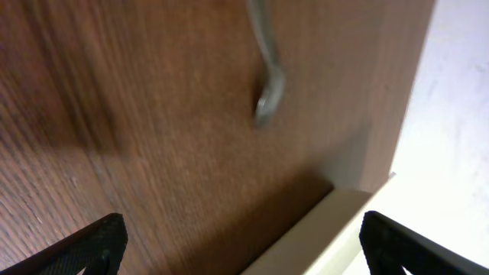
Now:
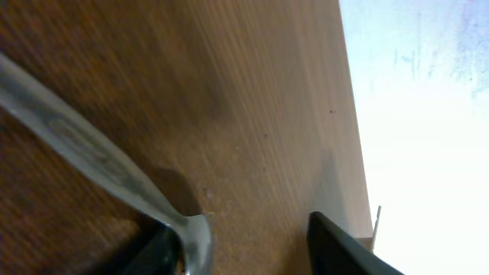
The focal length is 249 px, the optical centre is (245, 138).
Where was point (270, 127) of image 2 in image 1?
[338, 61]
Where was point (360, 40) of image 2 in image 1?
[441, 39]
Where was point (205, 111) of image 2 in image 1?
[306, 17]
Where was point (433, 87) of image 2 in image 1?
out of view
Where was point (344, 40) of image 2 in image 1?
[425, 34]
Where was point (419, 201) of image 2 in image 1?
[429, 211]
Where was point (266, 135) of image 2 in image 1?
[332, 65]
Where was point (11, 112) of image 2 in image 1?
out of view
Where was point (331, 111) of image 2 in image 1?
[386, 88]
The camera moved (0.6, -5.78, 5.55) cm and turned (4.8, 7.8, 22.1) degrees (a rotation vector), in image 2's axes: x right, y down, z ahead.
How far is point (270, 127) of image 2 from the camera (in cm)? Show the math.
In image 1: (338, 61)
Lens distortion: small
Without the rotation = (338, 61) rotated by (-4.8, -7.8, -22.1) degrees = (271, 64)
Parallax in y = 64 − 127 = -63 px
Pixels from centre = 64 − 138 = -74 px
Depth = (focal length × move down − pixels from centre × move ahead) ÷ parallax = (249 × (-5.78) − (-74) × 5.55) ÷ (-63) = (-1439.22 − (-410.7)) ÷ (-63) = -1028.52 ÷ (-63) = 16.3 cm
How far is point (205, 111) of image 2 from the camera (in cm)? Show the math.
In image 1: (306, 17)
Lens distortion: small
Without the rotation = (306, 17) rotated by (-4.8, -7.8, -22.1) degrees = (227, 36)
Parallax in y = 36 − 111 = -75 px
Pixels from centre = 36 − 138 = -102 px
Depth = (focal length × move down − pixels from centre × move ahead) ÷ parallax = (249 × (-5.78) − (-102) × 5.55) ÷ (-75) = (-1439.22 − (-566.1)) ÷ (-75) = -873.12 ÷ (-75) = 11.6 cm
